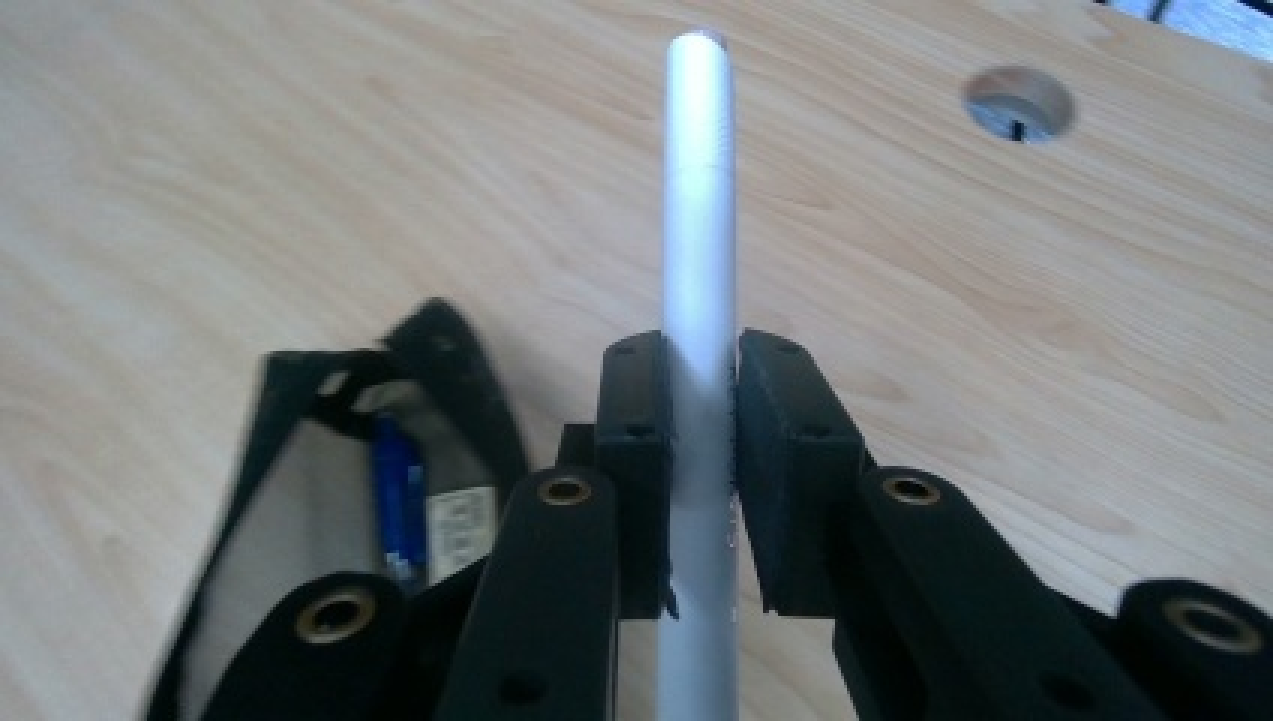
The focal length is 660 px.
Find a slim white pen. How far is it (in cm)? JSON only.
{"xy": [701, 635], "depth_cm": 9.1}
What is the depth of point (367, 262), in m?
0.292
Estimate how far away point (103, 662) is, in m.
0.226
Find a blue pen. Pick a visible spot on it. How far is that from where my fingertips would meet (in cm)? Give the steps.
Where the fingertips would meet: pixel (687, 398), depth ≈ 11.2 cm
Blue pen: pixel (400, 461), depth ≈ 24.6 cm
Ahead = object depth − fingertip depth = 24.6 − 11.2 = 13.4 cm
Right of the fingertips ≈ -9.7 cm
Down from the fingertips ≈ 3.2 cm
Straight-line distance = √(ahead² + right² + down²) = √(13.4² + (-9.7)² + 3.2²) = 16.8 cm
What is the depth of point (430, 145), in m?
0.320
